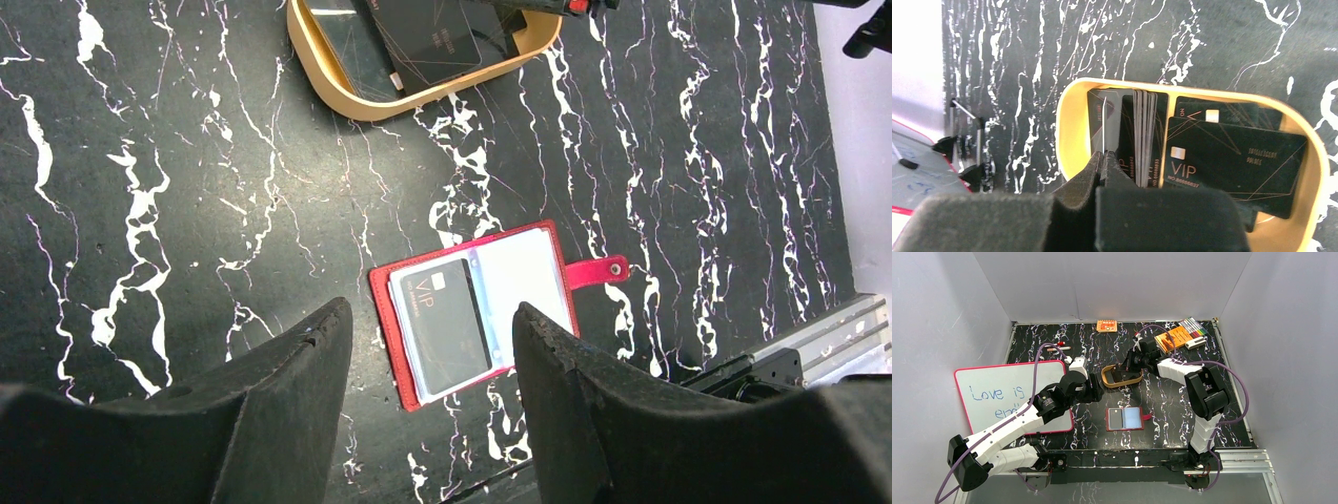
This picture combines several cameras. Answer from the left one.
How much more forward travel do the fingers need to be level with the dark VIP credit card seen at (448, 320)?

About 8.9 centimeters along the axis.

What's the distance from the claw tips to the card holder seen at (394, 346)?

17.1 centimeters, roughly.

